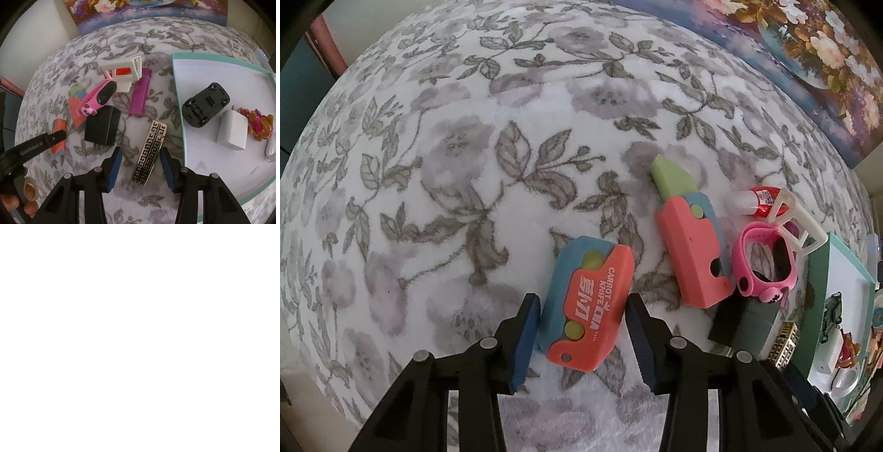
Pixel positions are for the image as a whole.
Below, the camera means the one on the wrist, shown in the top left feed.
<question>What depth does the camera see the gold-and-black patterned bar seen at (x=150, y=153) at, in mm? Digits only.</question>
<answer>119</answer>
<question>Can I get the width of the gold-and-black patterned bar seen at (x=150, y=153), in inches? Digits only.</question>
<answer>0.8</answer>
